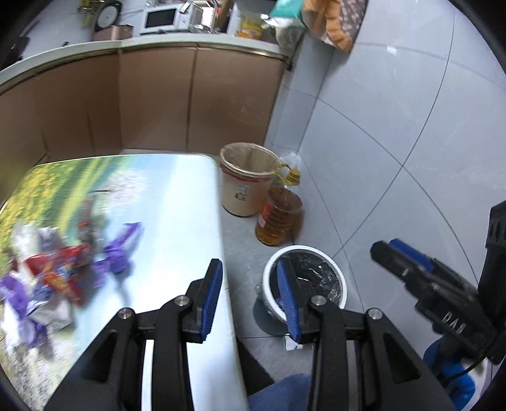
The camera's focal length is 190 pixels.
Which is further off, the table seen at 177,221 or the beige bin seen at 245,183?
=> It's the beige bin.
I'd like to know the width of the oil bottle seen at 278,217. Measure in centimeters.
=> Somewhere near 14.2 centimeters.
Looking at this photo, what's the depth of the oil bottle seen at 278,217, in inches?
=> It's about 29.3 inches away.
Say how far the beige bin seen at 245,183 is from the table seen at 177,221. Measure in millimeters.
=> About 523 millimeters apart.
